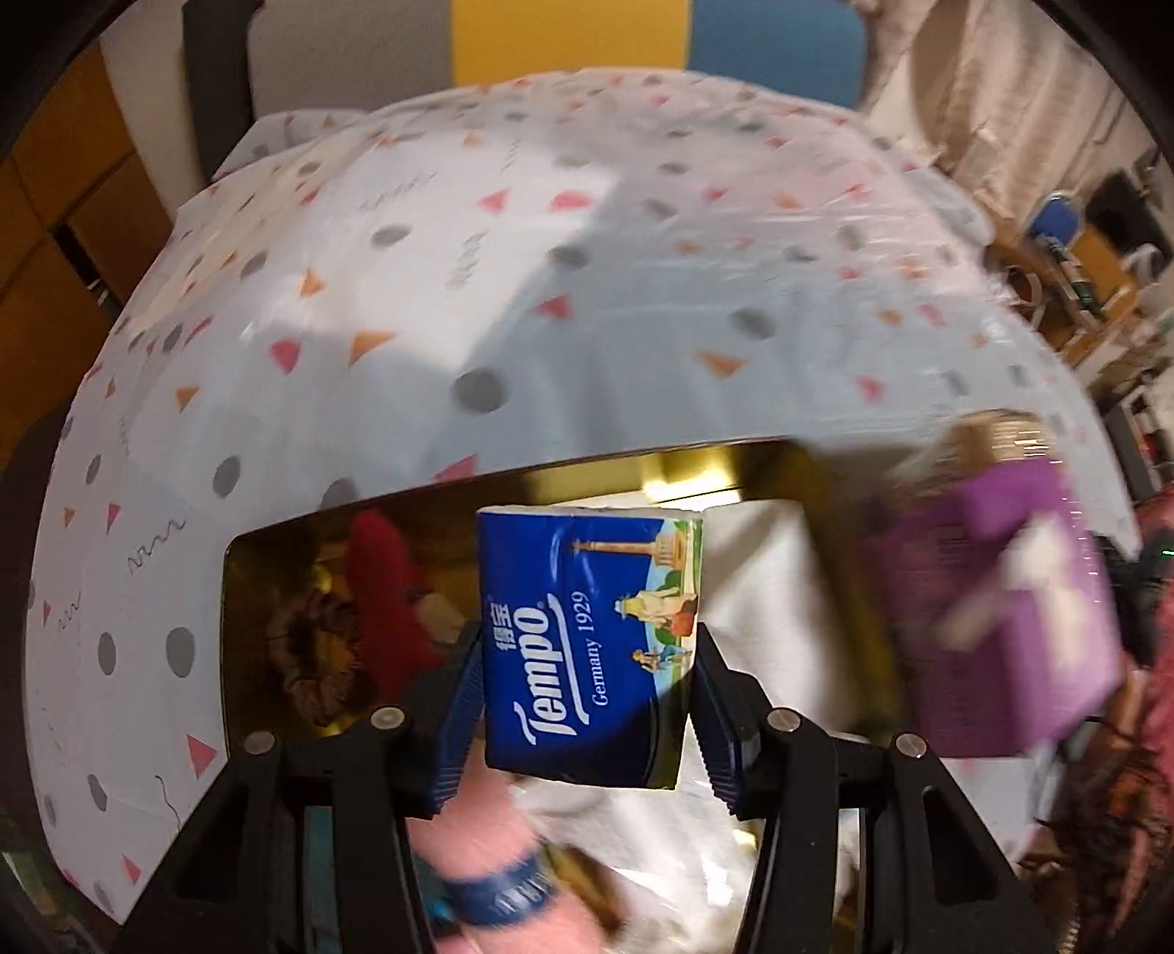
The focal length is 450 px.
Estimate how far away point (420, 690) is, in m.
0.082
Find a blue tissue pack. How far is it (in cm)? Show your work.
Pixel: (591, 646)
Edge pixels: (481, 643), (693, 653)
Size in the image = sqrt((693 - 481)**2 + (653 - 643)**2) = 212 px
Actual size ~ 4.6 cm
Distance = focal length * actual size / size in the image = 450 * 4.6 / 212 = 9.8 cm
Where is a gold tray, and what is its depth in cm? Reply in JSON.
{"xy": [742, 459], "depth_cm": 19.5}
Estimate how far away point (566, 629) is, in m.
0.092
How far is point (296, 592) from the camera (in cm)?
18.7
